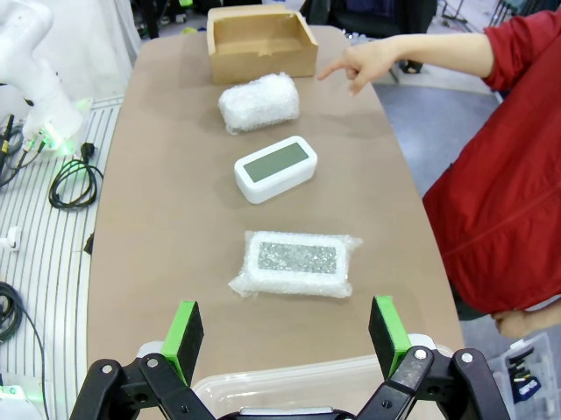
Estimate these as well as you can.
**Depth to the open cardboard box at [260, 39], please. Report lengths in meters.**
0.783 m

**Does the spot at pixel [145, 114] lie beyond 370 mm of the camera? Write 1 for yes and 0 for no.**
1

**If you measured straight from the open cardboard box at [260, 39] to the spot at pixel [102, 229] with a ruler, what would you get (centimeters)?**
63.5 cm

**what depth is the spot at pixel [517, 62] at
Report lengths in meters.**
0.427 m

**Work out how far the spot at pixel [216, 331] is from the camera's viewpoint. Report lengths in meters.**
0.437 m

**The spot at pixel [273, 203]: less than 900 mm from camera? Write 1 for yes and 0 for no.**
1

